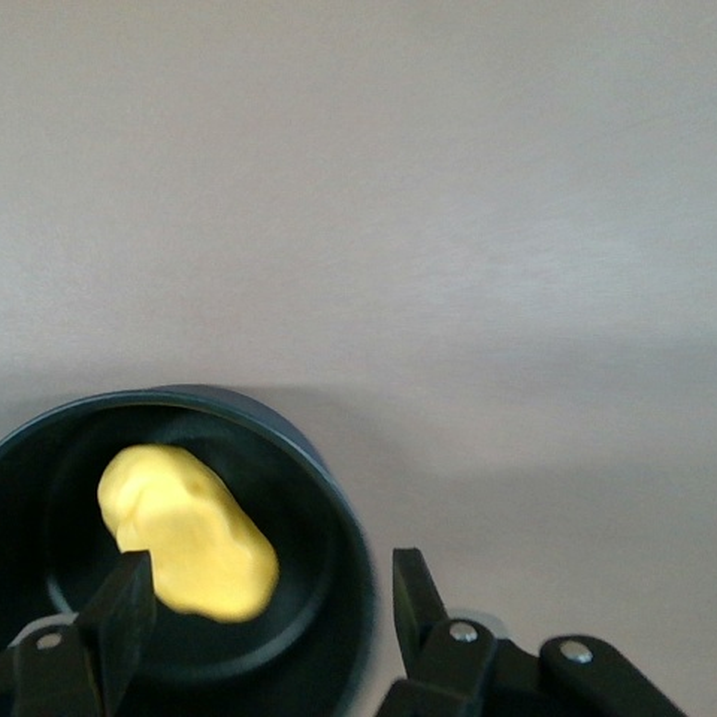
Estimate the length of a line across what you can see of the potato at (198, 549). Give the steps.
Physical span ~ 9.5 cm
Opposite edges: (118, 452), (254, 617)
Apparent span = sqrt((254 - 118)**2 + (617 - 452)**2) = 214 px
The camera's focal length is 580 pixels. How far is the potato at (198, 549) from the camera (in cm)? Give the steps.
Depth = focal length * physical span / apparent span = 580 * 9.5 / 214 = 25.7 cm
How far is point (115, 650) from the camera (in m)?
0.126
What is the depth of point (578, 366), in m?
0.296
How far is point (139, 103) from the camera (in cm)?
28.5
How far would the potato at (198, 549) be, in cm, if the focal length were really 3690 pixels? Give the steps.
Depth = focal length * physical span / apparent span = 3690 * 9.5 / 214 = 163.8 cm
